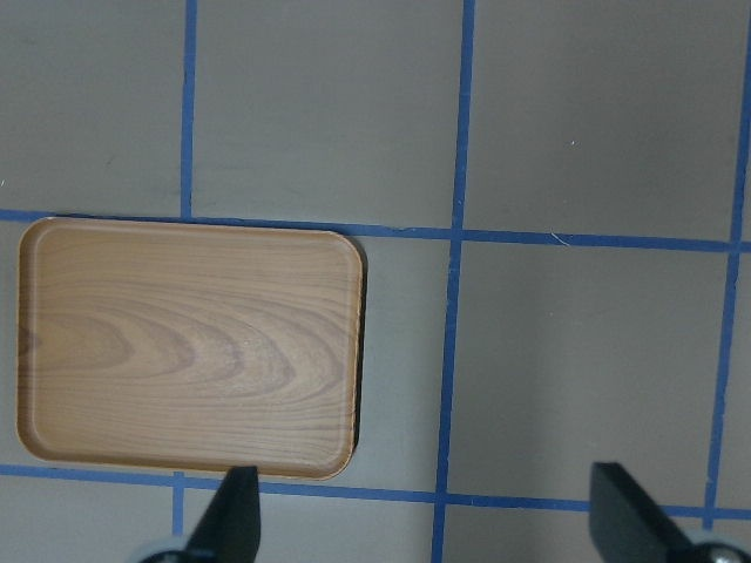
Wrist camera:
[request] Does the tray stretch wider than 15 cm?
[reply] Yep.
